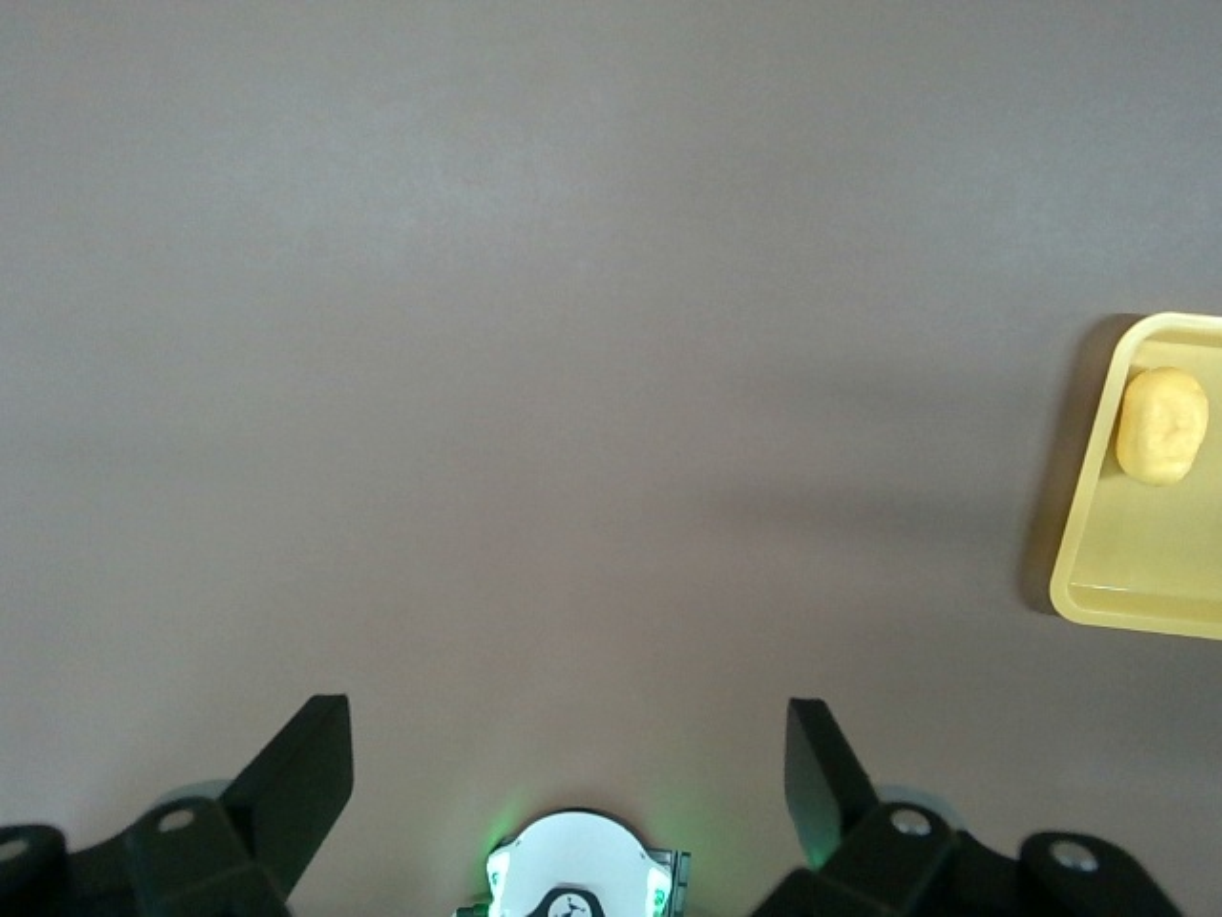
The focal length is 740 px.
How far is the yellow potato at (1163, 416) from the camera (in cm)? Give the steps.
Real size ~ 9.2 cm
Endpoints: (1153, 484), (1171, 367)
Apparent size = sqrt((1171 - 1153)**2 + (484 - 367)**2) = 118 px
Depth = focal length * real size / apparent size = 740 * 9.2 / 118 = 57.7 cm
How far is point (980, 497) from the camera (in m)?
0.620
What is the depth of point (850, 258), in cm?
58.2
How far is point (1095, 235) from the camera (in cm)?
56.2
